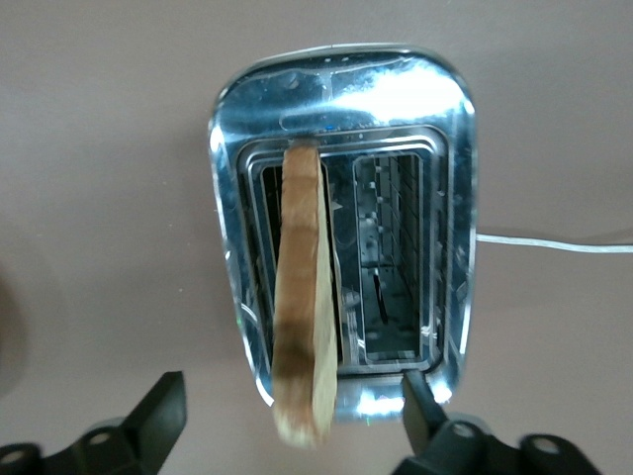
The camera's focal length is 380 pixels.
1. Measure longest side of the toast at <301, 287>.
147 mm
